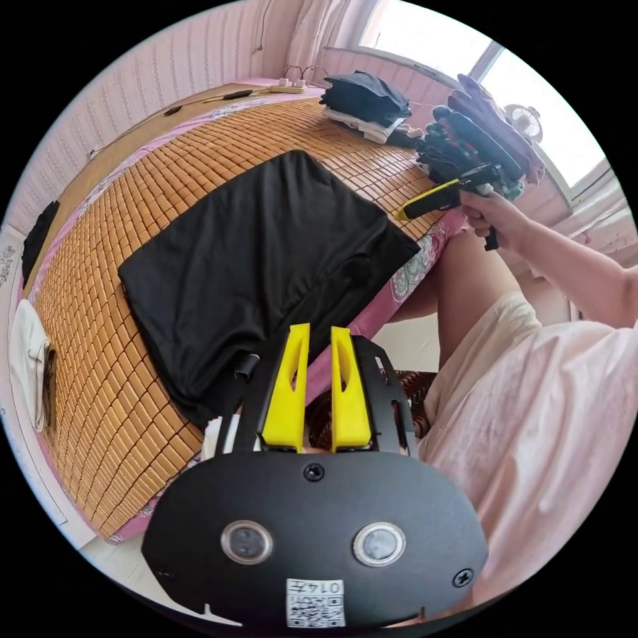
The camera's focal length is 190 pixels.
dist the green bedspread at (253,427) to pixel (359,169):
green bedspread not visible
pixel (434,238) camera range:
38.9 centimetres
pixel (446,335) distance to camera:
35.8 centimetres
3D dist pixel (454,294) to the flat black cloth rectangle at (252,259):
42.3 centimetres
